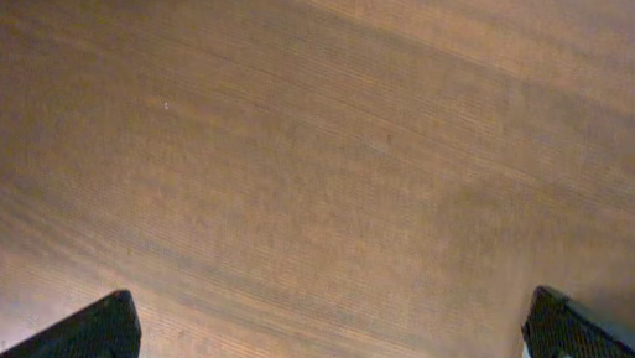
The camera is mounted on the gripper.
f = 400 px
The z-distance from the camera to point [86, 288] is 12.7 in.
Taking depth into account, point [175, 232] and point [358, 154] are 6.3 in apart.
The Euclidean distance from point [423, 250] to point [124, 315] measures 10.3 in.
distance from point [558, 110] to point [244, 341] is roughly 12.5 in
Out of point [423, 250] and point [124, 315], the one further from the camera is point [423, 250].
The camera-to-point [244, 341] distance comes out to 12.3 in.
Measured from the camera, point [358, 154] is 12.9 in away.
